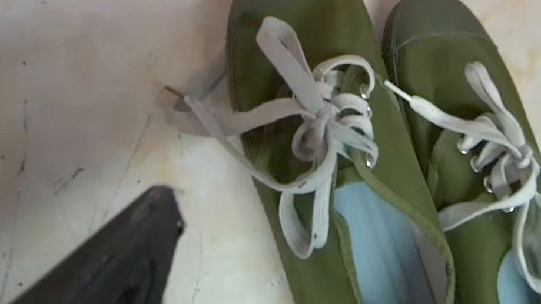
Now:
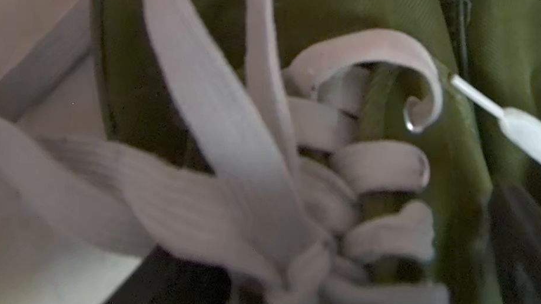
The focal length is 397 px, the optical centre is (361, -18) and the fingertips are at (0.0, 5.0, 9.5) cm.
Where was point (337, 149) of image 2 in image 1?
[332, 98]
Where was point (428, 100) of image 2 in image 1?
[369, 83]
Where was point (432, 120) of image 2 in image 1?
[373, 93]
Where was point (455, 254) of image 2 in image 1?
[384, 143]
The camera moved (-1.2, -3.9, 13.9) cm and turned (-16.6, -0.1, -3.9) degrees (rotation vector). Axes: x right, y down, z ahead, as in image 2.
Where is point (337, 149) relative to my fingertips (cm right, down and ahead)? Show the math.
Same point in image 1: (332, 98)
Lens distortion: small
Corrected for the turn = (332, 98) rotated by (16.6, 0.1, 3.9) degrees = (330, -22)
Disparity in y = -22 − 149 = -171 px
Pixels from centre = -22 − (-18) = -4 px
Depth = (focal length × move down − pixels from centre × move ahead) / disparity = (397 × (-3.9) − (-4) × 13.9) / (-171) = (-1548.3 − (-55.6)) / (-171) = -1492.7 / (-171) = 8.7 cm
Right of the camera ≈ -0.5 cm
Down from the camera ≈ 3.4 cm
From the fingertips = (right, down, depth) − fingertips = (-0.5, 3.4, 8.7) − (0.0, 5.0, 9.5) = (-0.5, -1.6, -0.8) cm
If I closed now, would that point be between the fingertips? no
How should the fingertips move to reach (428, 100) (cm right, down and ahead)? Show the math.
Same point in image 1: (369, 83)
Lens distortion: small
Corrected for the turn = (369, 83) rotated by (16.6, 0.1, 3.9) degrees = (367, -34)
Disparity in y = -34 − 100 = -134 px
Pixels from centre = -34 − (-18) = -16 px
Depth = (focal length × move down − pixels from centre × move ahead) / disparity = (397 × (-3.9) − (-16) × 13.9) / (-134) = (-1548.3 − (-222.4)) / (-134) = -1325.9 / (-134) = 9.9 cm
Right of the camera ≈ 1.7 cm
Down from the camera ≈ 2.8 cm
From the fingertips = (right, down, depth) − fingertips = (1.7, 2.8, 9.9) − (0.0, 5.0, 9.5) = (1.7, -2.2, 0.4) cm
If I closed now, would that point be between the fingertips? no
